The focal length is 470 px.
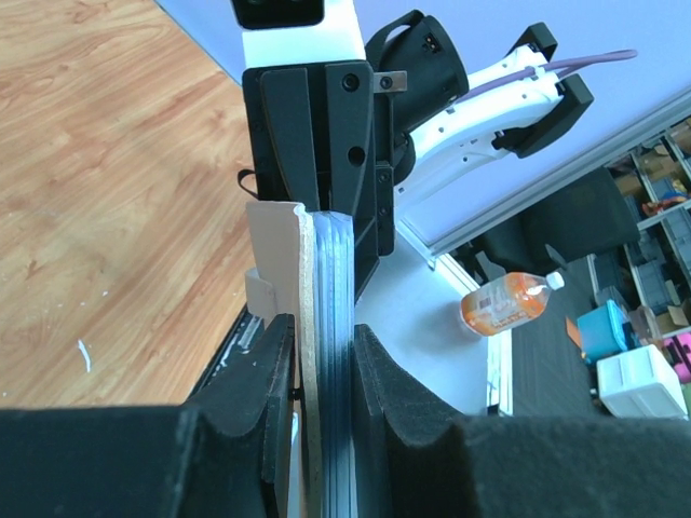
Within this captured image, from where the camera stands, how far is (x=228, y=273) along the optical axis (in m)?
0.61

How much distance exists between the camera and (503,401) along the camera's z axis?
95.5cm

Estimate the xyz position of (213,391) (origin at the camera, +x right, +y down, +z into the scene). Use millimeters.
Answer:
(-24, 24, 83)

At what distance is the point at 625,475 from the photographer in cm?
3.2

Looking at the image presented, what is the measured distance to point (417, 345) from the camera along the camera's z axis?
0.84m

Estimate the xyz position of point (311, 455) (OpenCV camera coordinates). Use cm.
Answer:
(-0.9, 4.9, 11.5)

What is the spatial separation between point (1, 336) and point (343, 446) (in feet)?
1.38

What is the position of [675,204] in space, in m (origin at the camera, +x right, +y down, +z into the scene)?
(3.448, -0.570, 4.966)

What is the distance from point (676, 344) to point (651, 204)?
1.97 m

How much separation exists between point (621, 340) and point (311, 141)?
430.8 cm

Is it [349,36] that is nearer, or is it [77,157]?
[349,36]

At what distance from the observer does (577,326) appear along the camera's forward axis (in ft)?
13.50

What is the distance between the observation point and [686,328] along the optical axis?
4.05 metres

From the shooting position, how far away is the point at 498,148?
1.727 ft

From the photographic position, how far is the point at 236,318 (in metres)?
0.59

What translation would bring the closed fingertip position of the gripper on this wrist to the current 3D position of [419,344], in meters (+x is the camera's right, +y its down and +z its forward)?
(0.138, 0.135, 0.695)

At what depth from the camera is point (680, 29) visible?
27.38 inches

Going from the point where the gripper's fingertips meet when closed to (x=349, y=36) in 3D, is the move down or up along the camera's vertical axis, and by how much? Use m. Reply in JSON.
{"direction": "up", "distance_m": 0.122}

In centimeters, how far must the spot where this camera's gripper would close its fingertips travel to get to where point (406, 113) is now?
19.8

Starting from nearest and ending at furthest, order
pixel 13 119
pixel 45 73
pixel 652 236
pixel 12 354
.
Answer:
1. pixel 12 354
2. pixel 13 119
3. pixel 45 73
4. pixel 652 236

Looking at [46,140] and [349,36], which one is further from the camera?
[46,140]

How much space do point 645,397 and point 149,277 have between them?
12.693ft

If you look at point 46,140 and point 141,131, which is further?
point 141,131

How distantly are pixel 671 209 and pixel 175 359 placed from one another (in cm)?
561.7

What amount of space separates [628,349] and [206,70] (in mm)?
4114

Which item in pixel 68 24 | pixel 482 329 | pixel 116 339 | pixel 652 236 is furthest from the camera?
pixel 652 236

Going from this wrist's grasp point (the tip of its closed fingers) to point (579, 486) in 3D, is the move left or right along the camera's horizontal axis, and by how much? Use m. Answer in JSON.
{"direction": "right", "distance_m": 0.022}
